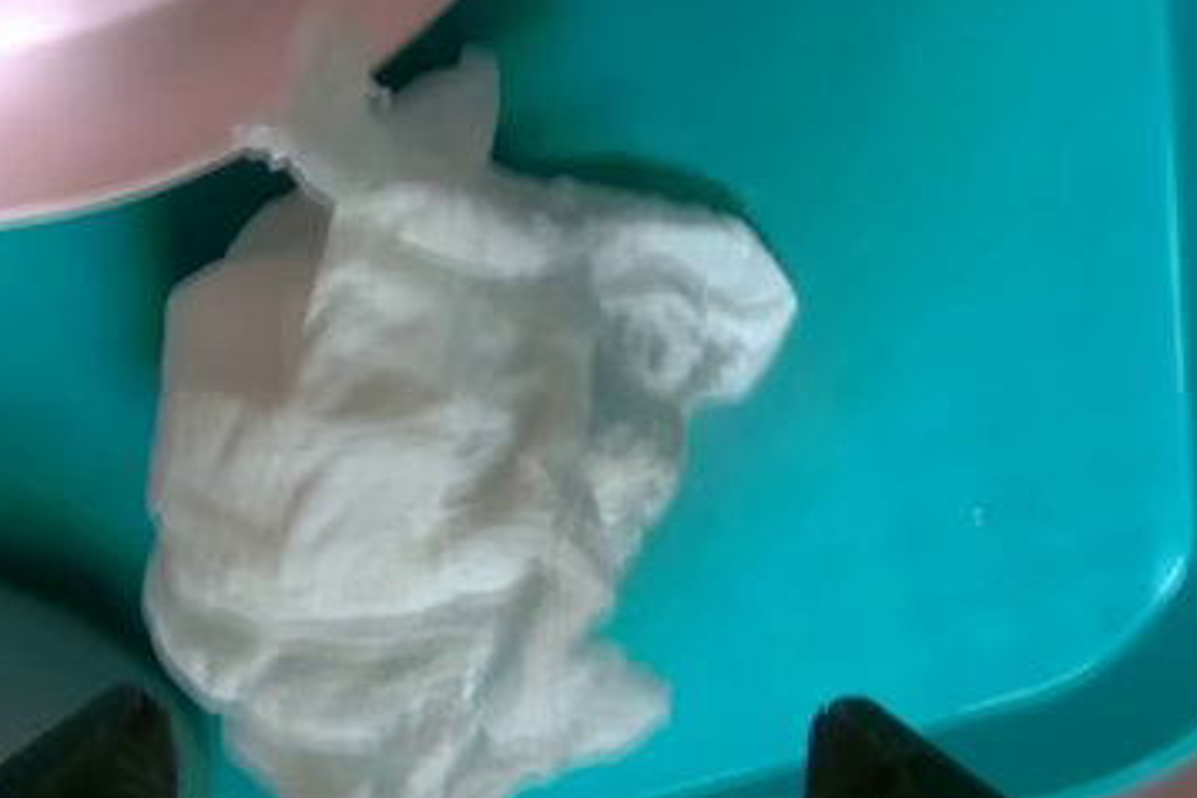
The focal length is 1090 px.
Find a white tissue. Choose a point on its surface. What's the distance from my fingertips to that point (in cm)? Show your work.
Where the fingertips would meet: at (484, 740), depth ≈ 9.5 cm
White tissue: at (461, 333), depth ≈ 10.9 cm
Forward = object depth - fingertip depth = 10.9 - 9.5 = 1.4 cm
Right of the fingertips ≈ -0.2 cm
Down from the fingertips ≈ -3.6 cm
Total distance = sqrt(forward^2 + right^2 + down^2) = sqrt(1.4^2 + (-0.2)^2 + (-3.6)^2) = 3.9 cm
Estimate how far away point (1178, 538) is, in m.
0.188
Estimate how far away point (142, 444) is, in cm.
17.0
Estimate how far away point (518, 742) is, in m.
0.131
